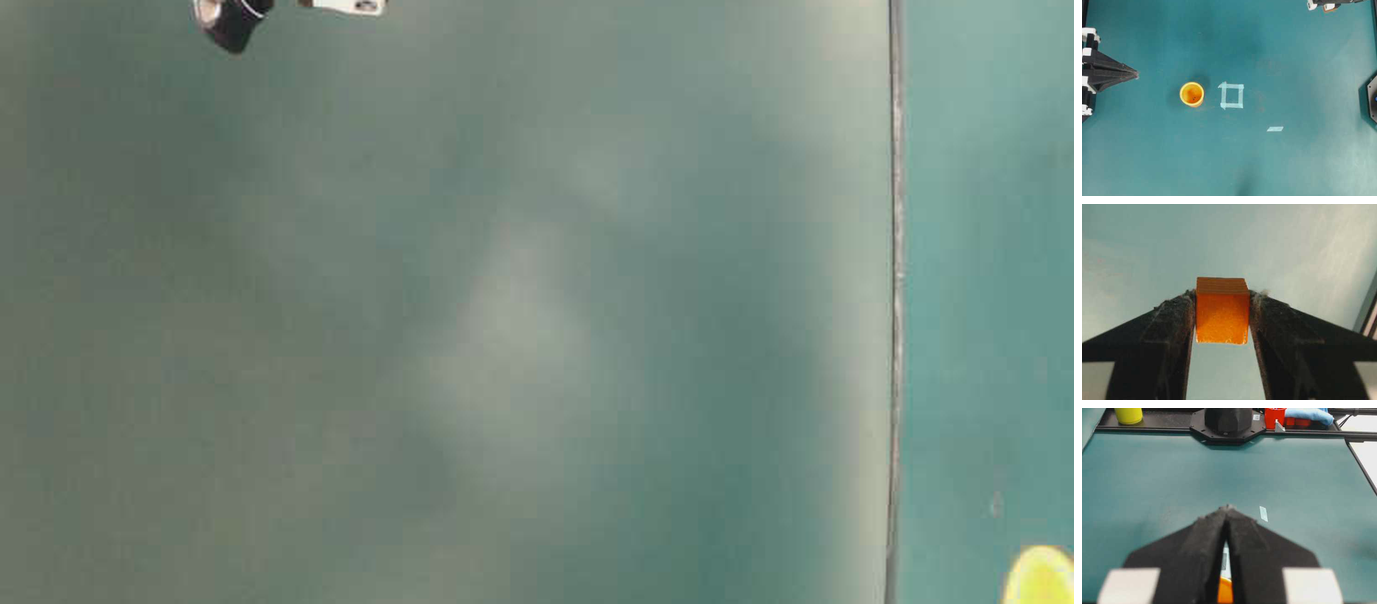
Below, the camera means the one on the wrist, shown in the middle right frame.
Could a parallel gripper set to 4 cm close around the orange block @ [1222, 315]? True or false?
Answer:
true
How far from the camera would you say the orange block @ [1222, 315] is?
Answer:
about 14.2 cm
